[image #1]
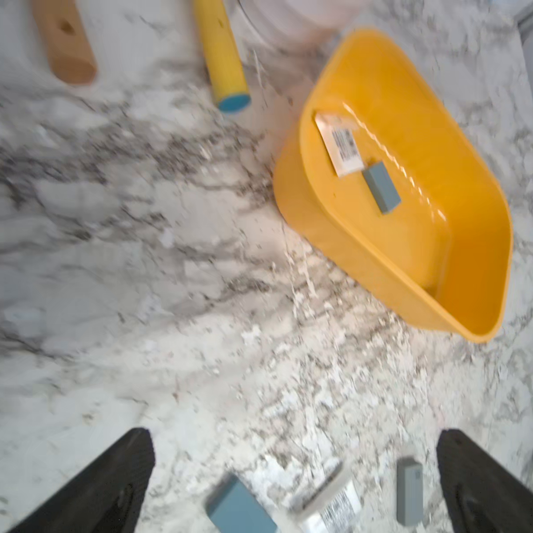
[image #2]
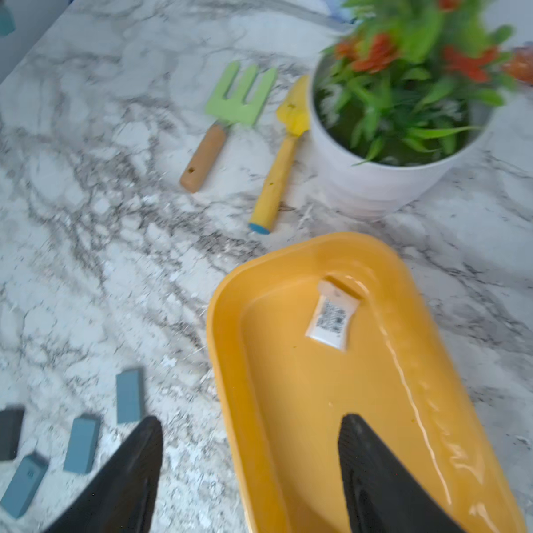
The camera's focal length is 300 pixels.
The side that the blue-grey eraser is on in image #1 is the right.
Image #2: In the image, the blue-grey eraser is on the left.
